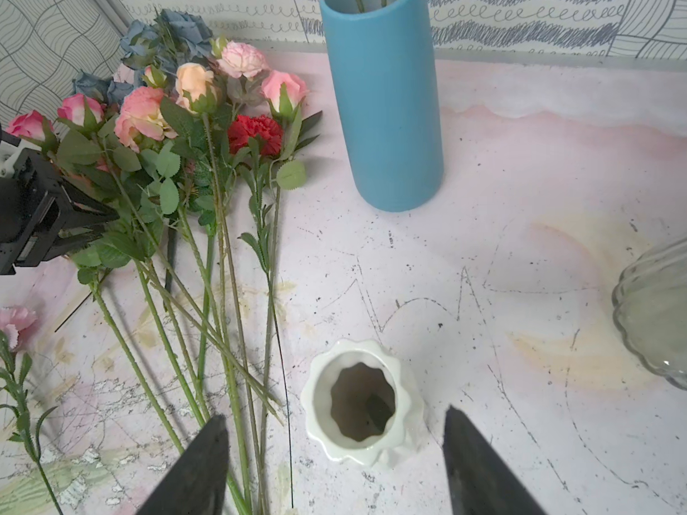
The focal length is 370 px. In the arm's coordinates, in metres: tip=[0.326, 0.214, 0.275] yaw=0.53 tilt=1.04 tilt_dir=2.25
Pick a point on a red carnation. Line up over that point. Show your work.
Red carnation: pixel (256, 133)
Going straight down, the gripper lands at: (375, 450)
Error right in the image ≈ -0.143 m
Error up in the image ≈ 0.311 m
Image right, in the arm's axes = (cos(yaw), sin(yaw)) = (cos(0.53), sin(0.53)) = (0.863, 0.506)
Image up, in the arm's axes = (-sin(yaw), cos(yaw)) = (-0.506, 0.863)
Move = error right × image right + error up × image up = -0.143 × (0.863, 0.506) + 0.311 × (-0.506, 0.863) = (-0.281, 0.196) m
New position = tip + move = (0.326, 0.214) + (-0.281, 0.196) = (0.045, 0.410) m
Distance to move = √((-0.281)² + 0.196²) = 0.343 m
Lined up before moving (within 0.02 m)? 0.343 ≥ 0.02, so no
